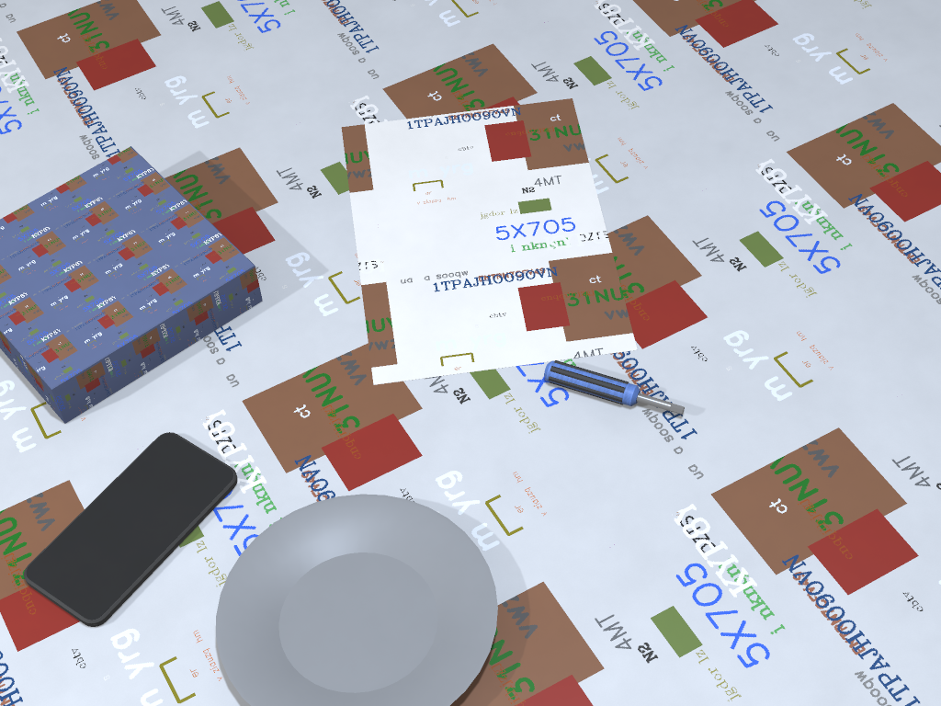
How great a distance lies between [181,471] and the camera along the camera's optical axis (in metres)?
1.234

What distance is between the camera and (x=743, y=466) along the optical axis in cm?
122.5

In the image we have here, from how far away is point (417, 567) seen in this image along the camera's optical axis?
117.6 centimetres

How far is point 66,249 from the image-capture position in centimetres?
133.2

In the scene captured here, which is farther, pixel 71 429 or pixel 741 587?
pixel 71 429

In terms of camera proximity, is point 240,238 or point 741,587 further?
point 240,238

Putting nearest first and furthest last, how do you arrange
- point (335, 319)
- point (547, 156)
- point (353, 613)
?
1. point (353, 613)
2. point (335, 319)
3. point (547, 156)

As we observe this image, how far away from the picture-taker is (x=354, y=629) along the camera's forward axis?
3.765 feet

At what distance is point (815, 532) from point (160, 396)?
1.681ft

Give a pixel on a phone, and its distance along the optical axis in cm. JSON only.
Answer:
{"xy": [130, 529], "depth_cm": 120.3}

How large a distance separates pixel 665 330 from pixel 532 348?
4.24 inches

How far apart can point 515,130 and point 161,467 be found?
1.489 feet

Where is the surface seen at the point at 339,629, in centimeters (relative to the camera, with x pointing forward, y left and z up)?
(114.8, 9.1, -19.3)

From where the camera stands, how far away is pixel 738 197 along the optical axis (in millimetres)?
1399

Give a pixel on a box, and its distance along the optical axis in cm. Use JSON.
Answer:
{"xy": [112, 282], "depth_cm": 130.7}

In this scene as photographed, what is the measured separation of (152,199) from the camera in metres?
1.364

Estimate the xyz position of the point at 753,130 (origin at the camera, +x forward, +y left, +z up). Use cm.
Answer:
(144.9, -24.9, 19.6)

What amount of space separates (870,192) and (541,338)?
0.321 meters

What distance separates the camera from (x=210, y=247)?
1327 millimetres
